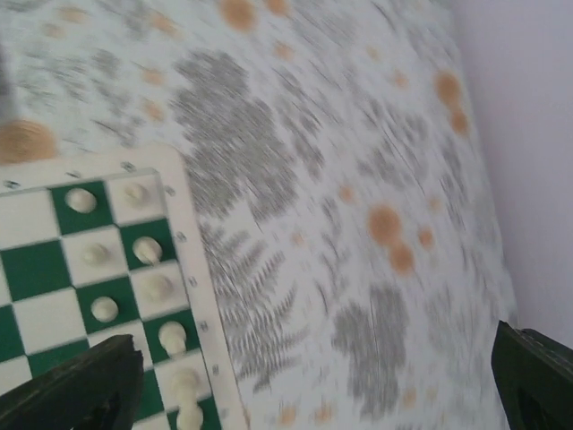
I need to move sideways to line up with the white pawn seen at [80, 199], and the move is eighteen centimetres to the left.
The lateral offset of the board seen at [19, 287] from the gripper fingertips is twenty-one centimetres to the left.
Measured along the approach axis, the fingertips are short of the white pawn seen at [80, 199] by eighteen centimetres.
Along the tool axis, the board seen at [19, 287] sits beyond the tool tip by fourteen centimetres.
